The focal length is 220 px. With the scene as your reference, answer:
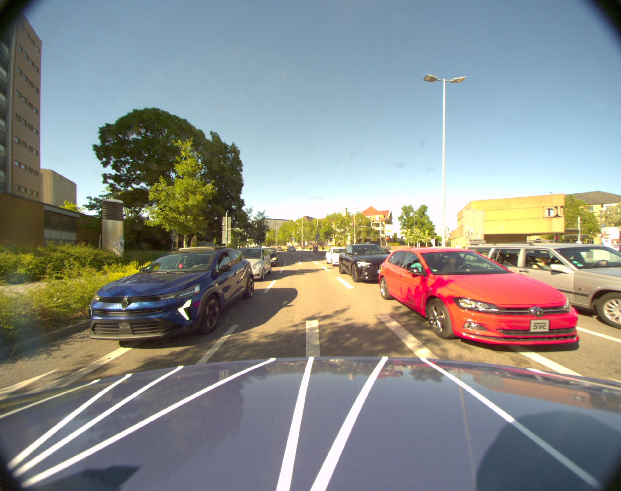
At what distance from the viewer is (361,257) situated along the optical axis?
9.62 metres

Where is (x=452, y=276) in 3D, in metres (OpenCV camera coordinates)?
(3.08, 0.63, 4.76)

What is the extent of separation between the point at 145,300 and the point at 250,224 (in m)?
18.9

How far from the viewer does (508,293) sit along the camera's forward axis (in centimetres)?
327

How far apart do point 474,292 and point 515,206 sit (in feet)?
115

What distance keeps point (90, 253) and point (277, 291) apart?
11352 mm

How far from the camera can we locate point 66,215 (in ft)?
67.7

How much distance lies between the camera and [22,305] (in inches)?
174

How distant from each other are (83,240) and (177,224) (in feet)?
78.2

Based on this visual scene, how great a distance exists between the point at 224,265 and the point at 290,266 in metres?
11.8

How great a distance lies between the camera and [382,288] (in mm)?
6053

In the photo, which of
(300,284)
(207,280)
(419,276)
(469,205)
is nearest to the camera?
(207,280)

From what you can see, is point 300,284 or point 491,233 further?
point 491,233

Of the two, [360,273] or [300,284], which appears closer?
[360,273]

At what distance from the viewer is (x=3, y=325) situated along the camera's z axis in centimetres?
342

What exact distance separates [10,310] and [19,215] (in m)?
18.9

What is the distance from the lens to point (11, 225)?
575 inches

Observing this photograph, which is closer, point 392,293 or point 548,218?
point 392,293

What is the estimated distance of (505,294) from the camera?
3.24 metres

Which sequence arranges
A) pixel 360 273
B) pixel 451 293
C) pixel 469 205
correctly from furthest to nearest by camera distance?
1. pixel 469 205
2. pixel 360 273
3. pixel 451 293

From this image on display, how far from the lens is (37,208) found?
17.0 m

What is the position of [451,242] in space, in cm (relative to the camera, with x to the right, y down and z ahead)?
(3459, -144, 5392)

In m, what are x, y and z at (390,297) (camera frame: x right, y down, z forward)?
(1.97, 1.23, 5.43)
